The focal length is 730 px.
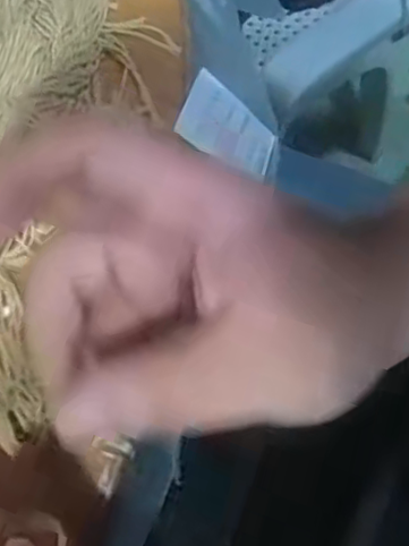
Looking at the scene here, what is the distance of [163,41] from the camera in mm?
413

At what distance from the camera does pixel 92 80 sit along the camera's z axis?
403 mm

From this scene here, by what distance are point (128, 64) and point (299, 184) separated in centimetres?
28.1

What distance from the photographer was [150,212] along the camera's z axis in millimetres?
224

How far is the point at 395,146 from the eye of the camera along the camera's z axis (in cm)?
121.4

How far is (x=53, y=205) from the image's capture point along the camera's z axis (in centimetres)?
22.6

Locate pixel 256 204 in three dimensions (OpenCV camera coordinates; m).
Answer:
(0.017, -0.022, 0.233)

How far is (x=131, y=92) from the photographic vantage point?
15.97 inches

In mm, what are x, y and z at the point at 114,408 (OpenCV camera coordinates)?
(-26, 38, 218)

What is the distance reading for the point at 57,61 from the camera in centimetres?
39.0

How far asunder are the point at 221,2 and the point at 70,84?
0.125 metres

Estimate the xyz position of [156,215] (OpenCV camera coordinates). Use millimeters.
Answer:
(-15, -18, 224)

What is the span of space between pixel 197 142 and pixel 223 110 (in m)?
0.030

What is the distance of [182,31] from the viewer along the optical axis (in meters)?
0.421

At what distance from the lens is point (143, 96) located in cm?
40.5
